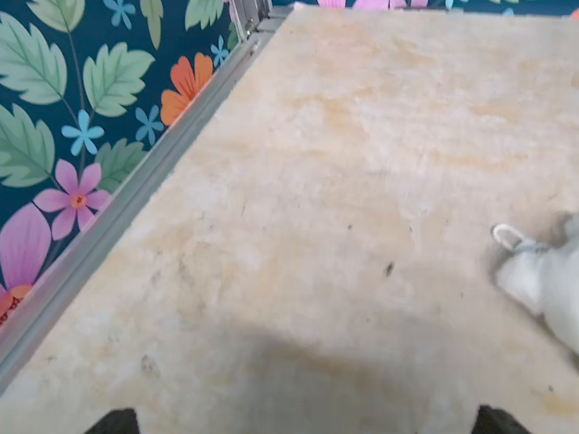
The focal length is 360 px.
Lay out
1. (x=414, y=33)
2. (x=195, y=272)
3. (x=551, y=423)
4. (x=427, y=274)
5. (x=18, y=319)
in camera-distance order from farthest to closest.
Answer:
(x=414, y=33) > (x=18, y=319) > (x=195, y=272) > (x=427, y=274) > (x=551, y=423)

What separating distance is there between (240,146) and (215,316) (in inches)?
5.02

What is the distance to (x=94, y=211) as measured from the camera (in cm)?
31.5

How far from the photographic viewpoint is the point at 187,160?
27.2 centimetres

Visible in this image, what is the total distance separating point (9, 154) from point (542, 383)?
330 millimetres

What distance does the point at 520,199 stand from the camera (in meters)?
0.196

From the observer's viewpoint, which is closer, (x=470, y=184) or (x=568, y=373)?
(x=568, y=373)

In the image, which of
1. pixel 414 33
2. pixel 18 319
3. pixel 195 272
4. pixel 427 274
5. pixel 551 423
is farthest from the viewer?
pixel 414 33

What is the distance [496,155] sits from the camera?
0.721 ft

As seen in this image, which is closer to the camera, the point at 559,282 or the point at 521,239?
the point at 559,282

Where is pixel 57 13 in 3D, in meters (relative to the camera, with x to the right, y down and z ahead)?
(-0.161, -0.134, 0.265)

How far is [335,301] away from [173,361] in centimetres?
8.4

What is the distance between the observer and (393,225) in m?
0.202

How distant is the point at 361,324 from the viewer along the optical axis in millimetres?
170

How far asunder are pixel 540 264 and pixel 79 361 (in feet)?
0.736

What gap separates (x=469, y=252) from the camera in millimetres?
183

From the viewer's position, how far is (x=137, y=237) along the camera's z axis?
0.235 meters

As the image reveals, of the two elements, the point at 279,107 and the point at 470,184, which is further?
the point at 279,107

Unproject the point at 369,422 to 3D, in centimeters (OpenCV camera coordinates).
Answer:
(3.3, 8.0, 14.5)

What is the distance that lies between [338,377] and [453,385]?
4.9cm

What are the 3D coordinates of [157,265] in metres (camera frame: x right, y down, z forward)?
(-0.077, 0.027, 0.217)

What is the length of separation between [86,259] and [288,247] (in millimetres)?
170

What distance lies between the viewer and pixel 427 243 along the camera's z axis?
0.191 metres
